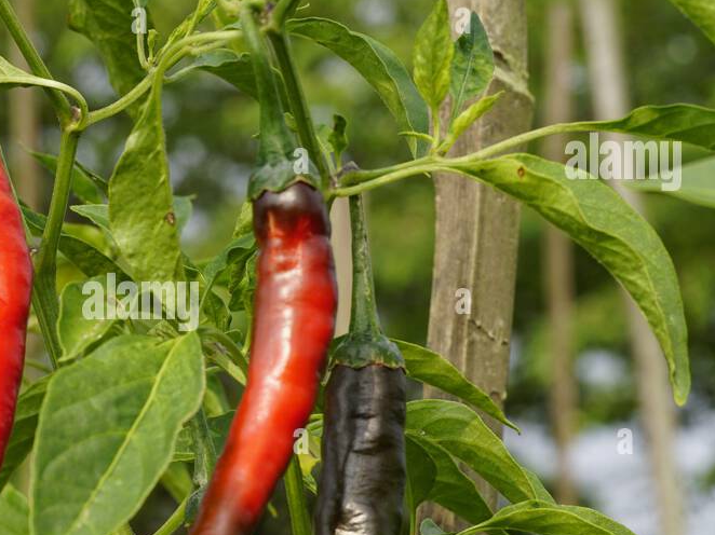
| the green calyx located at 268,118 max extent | 1.7 in |
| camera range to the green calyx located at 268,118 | 18.5 in |
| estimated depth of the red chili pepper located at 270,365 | 18.2 in |
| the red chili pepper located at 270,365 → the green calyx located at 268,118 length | 2.2 in |
